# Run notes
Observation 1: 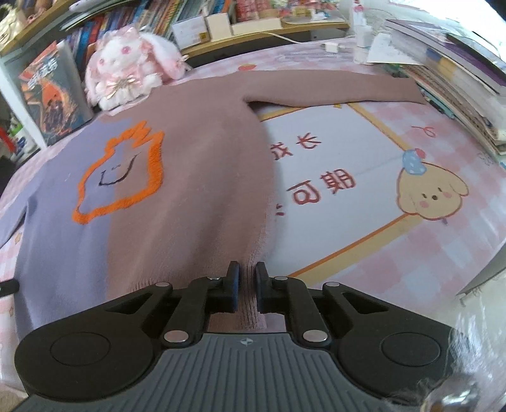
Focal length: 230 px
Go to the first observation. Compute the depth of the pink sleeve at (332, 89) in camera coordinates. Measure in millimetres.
From where the picture was taken, the pink sleeve at (332, 89) is about 299 millimetres away.
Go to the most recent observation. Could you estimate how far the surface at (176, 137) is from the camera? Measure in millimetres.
The surface at (176, 137) sits 276 millimetres from the camera.
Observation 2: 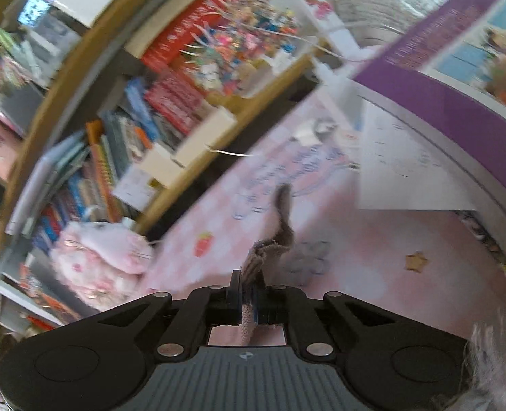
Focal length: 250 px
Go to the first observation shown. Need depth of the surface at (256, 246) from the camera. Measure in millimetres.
The estimated depth of the surface at (256, 246) from the camera is 160 millimetres.
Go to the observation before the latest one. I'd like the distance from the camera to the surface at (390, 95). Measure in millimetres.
The estimated depth of the surface at (390, 95) from the camera is 275 millimetres.
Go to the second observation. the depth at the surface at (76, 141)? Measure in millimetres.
The depth of the surface at (76, 141) is 412 millimetres.
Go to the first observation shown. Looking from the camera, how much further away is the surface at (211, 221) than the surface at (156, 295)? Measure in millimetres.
How much farther the surface at (211, 221) is than the surface at (156, 295) from the camera: 96 millimetres.
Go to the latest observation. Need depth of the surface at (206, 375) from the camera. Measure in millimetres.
From the lens, the surface at (206, 375) is about 46 millimetres away.
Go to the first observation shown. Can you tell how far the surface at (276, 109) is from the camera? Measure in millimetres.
The camera's distance to the surface at (276, 109) comes out to 291 millimetres.
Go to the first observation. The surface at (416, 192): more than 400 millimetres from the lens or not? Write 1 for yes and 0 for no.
0
